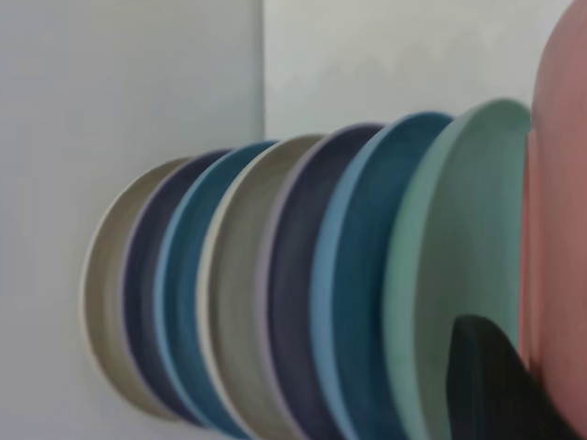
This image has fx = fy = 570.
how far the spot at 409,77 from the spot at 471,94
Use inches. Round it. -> Approximately 2 in
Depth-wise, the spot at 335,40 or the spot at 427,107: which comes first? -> The spot at 427,107
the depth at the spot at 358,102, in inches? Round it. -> Approximately 17 in
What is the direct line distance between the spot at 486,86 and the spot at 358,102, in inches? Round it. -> Approximately 4 in
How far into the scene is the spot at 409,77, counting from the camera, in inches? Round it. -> Approximately 16 in
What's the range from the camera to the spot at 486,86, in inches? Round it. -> Approximately 14 in
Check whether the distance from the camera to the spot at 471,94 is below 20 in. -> Yes
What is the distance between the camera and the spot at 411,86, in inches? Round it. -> Approximately 15 in
